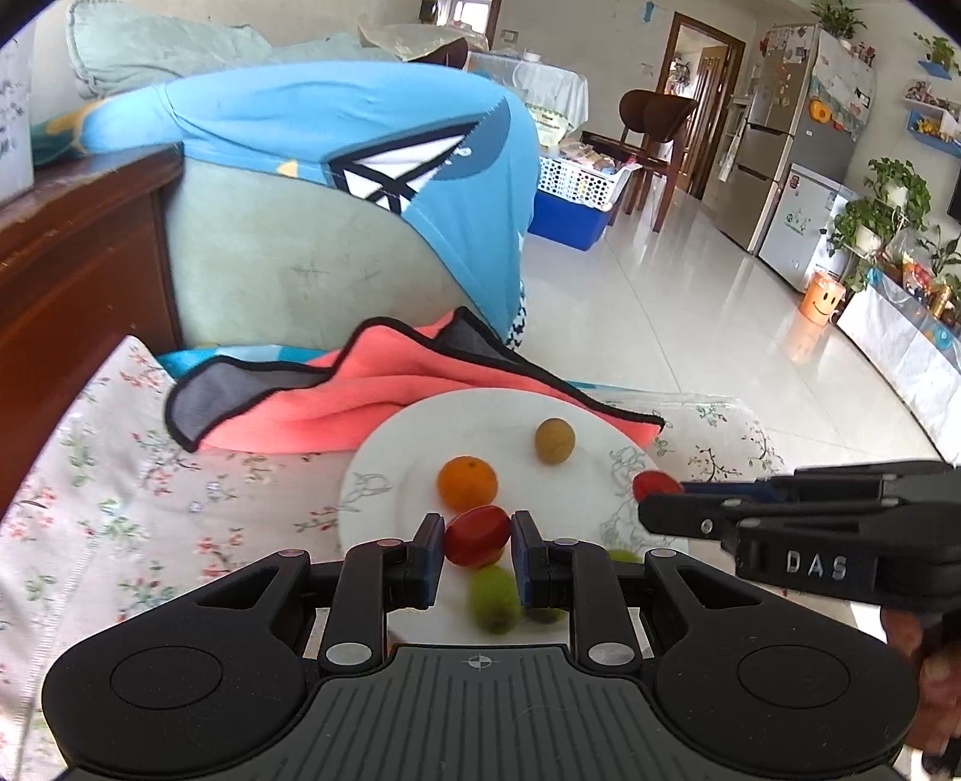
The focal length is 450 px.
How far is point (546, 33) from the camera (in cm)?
315.2
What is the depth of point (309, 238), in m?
0.315
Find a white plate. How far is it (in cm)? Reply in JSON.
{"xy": [385, 457], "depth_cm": 26.3}
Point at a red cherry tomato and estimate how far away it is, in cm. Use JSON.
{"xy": [476, 535], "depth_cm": 13.7}
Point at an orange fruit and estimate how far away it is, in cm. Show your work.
Pixel: (467, 481)
Edges: (437, 494), (495, 472)
Size in pixels = sqrt((495 - 437)**2 + (494 - 472)**2) = 62 px
True size ~ 3.5 cm
Distance = focal length * true size / size in pixels = 450 * 3.5 / 62 = 25.4 cm
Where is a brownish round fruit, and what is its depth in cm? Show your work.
Pixel: (554, 440)
Edges: (554, 418), (554, 465)
Size in pixels = 465 - 418 = 47 px
True size ~ 3.0 cm
Distance = focal length * true size / size in pixels = 450 * 3.0 / 47 = 28.7 cm
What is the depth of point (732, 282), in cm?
190.2
